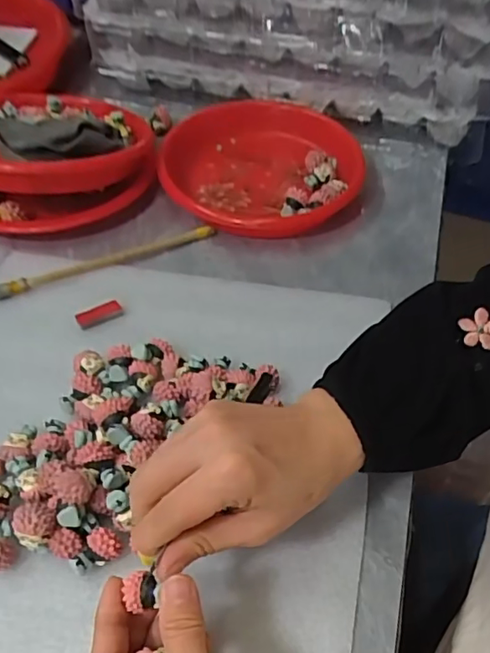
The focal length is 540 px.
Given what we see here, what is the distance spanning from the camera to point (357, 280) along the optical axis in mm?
475

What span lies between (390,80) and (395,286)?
0.237m

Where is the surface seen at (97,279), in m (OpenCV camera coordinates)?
(-0.109, -0.024, 0.483)

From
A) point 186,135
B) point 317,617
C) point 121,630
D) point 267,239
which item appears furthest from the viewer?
point 186,135

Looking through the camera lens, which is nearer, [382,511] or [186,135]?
[382,511]

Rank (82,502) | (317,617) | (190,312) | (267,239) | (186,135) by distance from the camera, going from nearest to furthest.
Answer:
(317,617)
(82,502)
(190,312)
(267,239)
(186,135)

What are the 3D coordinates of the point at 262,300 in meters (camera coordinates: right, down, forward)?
(0.018, -0.012, 0.466)

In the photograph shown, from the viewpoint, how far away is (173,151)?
0.586 meters

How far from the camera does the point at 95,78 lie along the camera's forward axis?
26.98 inches

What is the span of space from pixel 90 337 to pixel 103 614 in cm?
23.8

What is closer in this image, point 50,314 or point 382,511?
point 382,511

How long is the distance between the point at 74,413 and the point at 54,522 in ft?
0.294

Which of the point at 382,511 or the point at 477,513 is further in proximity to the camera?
the point at 477,513

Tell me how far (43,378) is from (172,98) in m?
0.383

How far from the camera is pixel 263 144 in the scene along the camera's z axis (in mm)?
634

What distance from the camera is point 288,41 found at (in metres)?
0.613

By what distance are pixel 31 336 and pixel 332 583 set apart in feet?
0.956

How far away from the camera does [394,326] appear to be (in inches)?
13.14

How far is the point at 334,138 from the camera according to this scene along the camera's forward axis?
580 millimetres

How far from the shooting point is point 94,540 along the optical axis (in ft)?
1.008

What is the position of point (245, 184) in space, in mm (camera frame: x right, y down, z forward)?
(9, -115, 569)

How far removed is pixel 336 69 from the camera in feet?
2.019

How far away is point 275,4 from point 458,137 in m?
0.203
